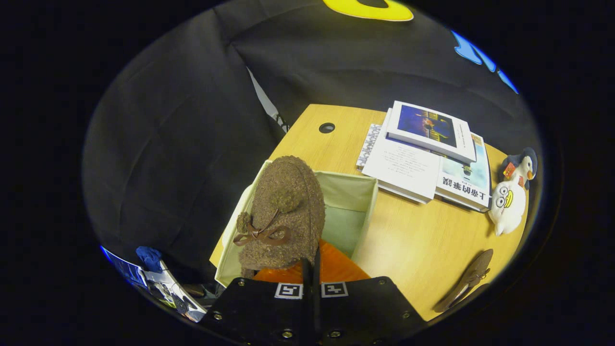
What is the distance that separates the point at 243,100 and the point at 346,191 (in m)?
0.659

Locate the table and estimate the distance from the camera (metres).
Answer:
[423, 245], 0.237 metres

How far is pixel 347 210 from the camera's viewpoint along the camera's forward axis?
0.329 metres

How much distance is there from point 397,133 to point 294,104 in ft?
1.828

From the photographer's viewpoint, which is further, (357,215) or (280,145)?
(280,145)

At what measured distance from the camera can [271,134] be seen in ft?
2.806

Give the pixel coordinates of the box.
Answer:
[367,206]

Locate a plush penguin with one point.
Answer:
(511, 192)

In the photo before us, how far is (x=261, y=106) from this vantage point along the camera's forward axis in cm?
70.5

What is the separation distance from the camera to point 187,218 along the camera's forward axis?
0.569m

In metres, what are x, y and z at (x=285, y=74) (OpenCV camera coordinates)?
(-0.114, -0.491, 0.513)

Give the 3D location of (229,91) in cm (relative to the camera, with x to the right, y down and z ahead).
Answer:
(-35.1, -41.0, 49.6)

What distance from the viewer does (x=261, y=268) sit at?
87mm

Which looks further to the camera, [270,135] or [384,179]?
[270,135]

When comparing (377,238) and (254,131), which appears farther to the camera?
(254,131)

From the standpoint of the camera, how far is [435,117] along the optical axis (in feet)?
0.908

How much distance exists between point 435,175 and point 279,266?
12.89 inches

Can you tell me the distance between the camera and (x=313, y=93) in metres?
0.574

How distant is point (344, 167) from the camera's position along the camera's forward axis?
0.411m

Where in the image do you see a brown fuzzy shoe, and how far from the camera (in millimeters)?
[283, 211], 118 millimeters

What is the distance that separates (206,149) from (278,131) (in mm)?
467
